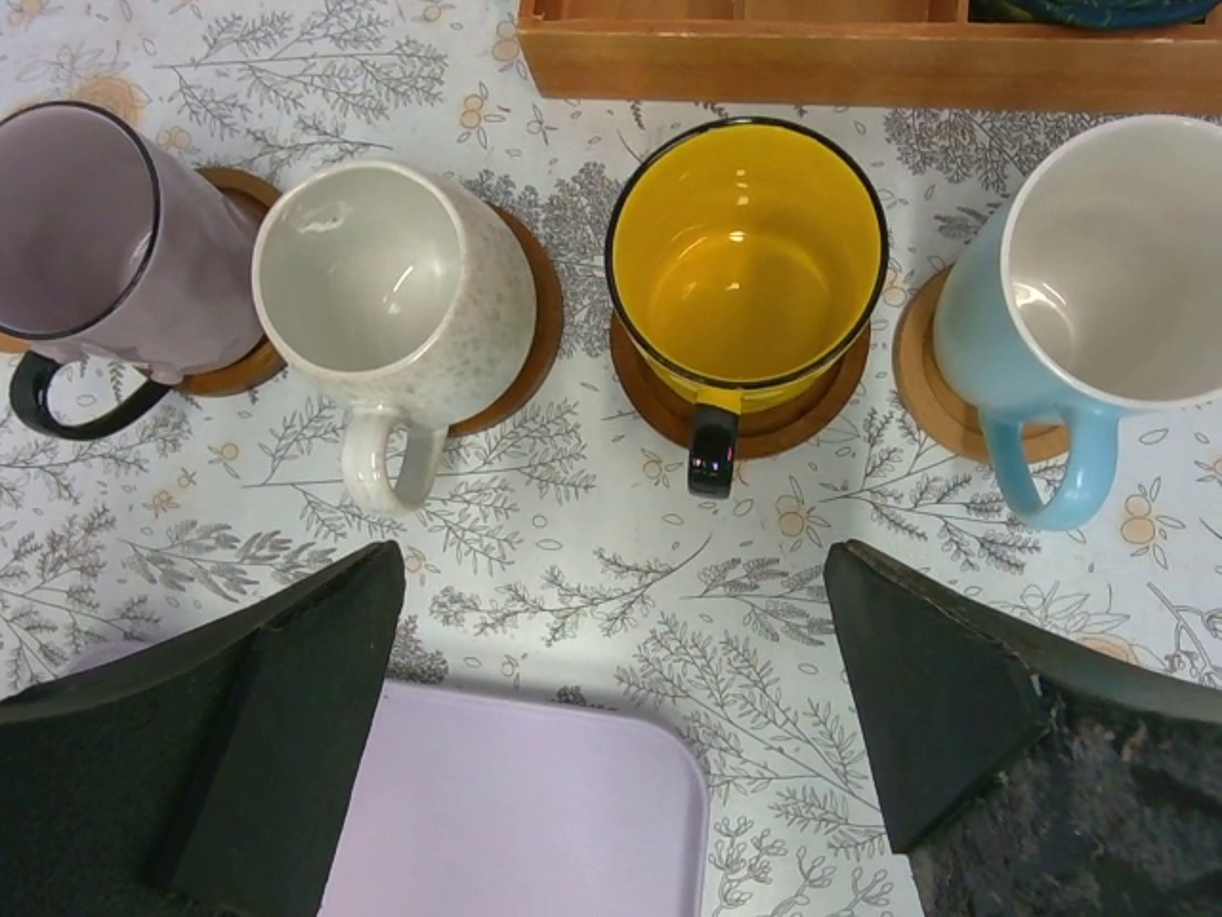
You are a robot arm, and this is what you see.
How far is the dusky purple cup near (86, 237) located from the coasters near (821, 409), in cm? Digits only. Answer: 32.3
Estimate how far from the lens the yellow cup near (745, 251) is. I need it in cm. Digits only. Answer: 31.6
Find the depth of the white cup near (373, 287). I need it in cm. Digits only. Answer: 31.7
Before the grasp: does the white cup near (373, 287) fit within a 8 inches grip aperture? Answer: Yes
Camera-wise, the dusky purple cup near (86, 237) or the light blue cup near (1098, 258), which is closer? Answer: light blue cup
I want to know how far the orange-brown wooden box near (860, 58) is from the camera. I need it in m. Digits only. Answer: 0.292
